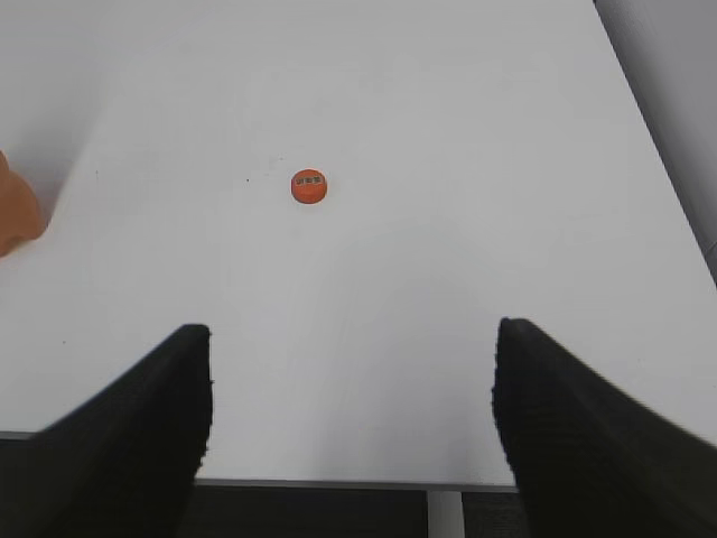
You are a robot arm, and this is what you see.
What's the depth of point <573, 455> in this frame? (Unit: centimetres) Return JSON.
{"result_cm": 8.3}
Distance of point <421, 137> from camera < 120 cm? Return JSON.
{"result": true}
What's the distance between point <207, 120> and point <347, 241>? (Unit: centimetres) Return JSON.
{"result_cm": 18.7}
